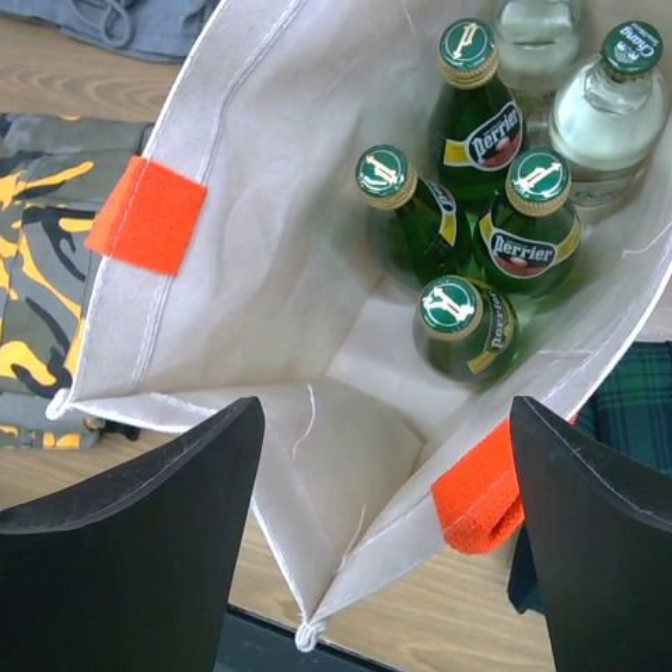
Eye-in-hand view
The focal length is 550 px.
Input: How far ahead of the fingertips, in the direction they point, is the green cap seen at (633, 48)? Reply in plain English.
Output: The gripper's remaining advance to be level with the green cap seen at (633, 48) is 184 mm.
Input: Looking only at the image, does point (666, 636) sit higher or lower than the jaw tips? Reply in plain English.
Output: Point (666, 636) is lower in the image.
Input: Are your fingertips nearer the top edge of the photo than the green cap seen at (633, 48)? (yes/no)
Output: No.
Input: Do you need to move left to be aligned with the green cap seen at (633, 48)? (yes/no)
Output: No.
